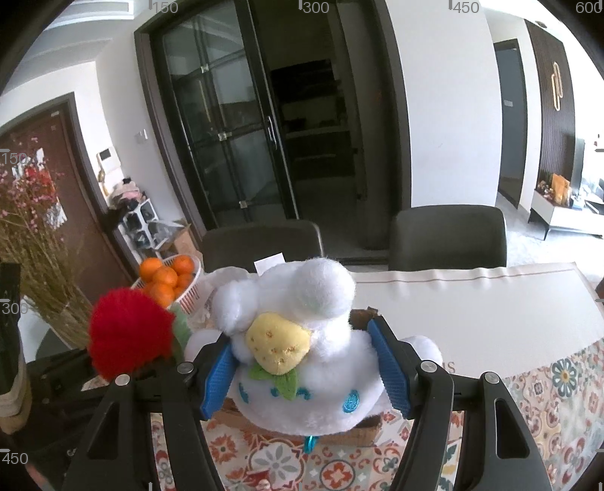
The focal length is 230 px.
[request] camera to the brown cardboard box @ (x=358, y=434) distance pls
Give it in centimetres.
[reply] 16.7 cm.
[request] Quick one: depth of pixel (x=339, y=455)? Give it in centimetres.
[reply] 24.6 cm.
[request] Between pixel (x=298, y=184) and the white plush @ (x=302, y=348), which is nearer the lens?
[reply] The white plush @ (x=302, y=348).
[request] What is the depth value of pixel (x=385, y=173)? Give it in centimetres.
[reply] 137.6 cm.
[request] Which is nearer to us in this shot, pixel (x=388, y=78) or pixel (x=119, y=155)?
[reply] Pixel (x=388, y=78).
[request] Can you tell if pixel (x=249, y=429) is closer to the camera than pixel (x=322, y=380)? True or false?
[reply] False.
